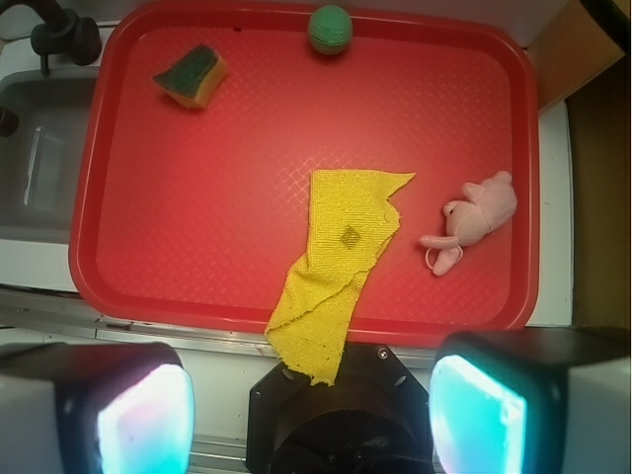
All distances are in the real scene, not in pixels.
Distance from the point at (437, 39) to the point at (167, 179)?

~29cm.

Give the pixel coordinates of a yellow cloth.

(340, 267)

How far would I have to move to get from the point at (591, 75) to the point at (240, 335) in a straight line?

~36cm.

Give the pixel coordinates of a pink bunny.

(474, 220)

